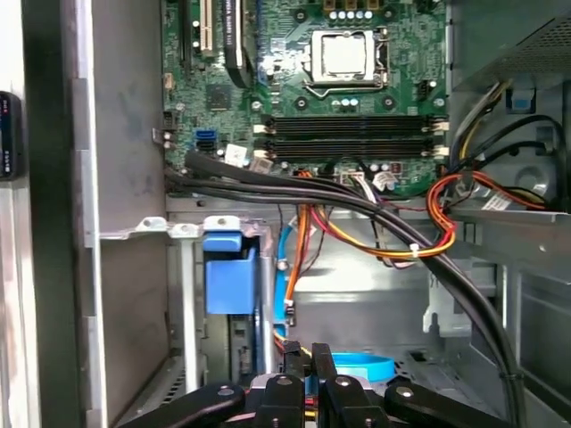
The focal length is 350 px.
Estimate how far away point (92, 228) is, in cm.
16.1
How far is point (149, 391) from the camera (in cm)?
25.1
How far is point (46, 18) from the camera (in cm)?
15.1
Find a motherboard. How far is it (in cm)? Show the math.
Pixel: (327, 88)
Edges: (164, 98), (445, 98)
Size in pixels = 445 - 164 = 281 px
Real size ≈ 24.6 cm
Depth = focal length × real size / size in pixels = 350 × 24.6 / 281 = 30.6 cm
